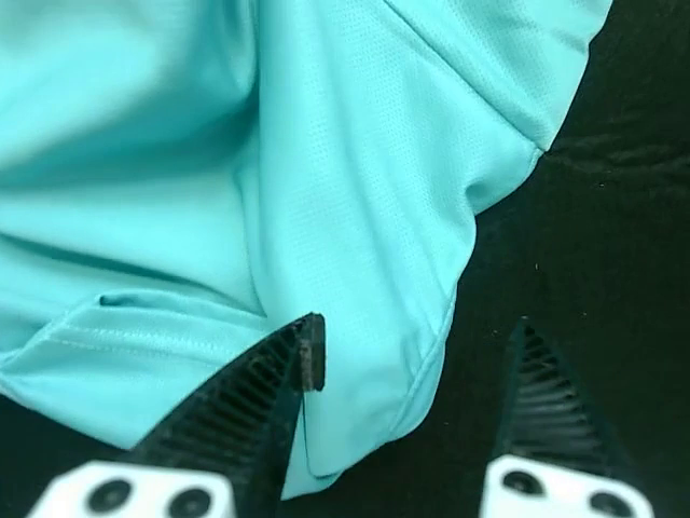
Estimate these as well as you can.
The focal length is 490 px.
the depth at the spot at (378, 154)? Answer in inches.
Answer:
Roughly 6.4 inches
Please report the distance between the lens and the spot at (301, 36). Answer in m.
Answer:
Roughly 0.152 metres
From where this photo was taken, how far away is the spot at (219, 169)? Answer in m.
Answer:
Roughly 0.180 metres
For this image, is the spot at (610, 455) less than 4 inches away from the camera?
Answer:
Yes
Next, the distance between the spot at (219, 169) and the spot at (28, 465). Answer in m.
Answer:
Roughly 0.163 metres
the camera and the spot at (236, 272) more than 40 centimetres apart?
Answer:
No
